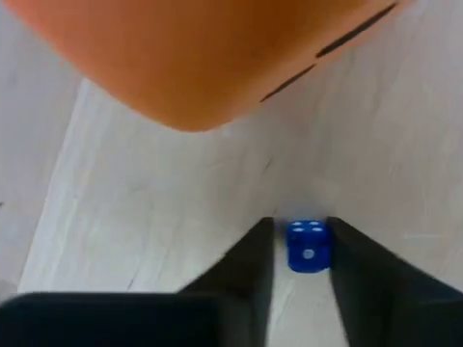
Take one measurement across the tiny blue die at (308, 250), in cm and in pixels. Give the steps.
Physical span ≈ 1.7 cm
Edge pixels: (308, 221), (308, 273)
Span in pixels = 273 − 221 = 52 px
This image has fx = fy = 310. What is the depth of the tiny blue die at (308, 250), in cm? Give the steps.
Depth = focal length × physical span / span in pixels = 310 × 1.7 / 52 = 10.1 cm
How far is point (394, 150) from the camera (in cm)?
10.8
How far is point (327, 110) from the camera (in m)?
0.104
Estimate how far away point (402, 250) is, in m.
0.115
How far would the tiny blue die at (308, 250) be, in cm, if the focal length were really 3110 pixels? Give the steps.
Depth = focal length × physical span / span in pixels = 3110 × 1.7 / 52 = 101.7 cm
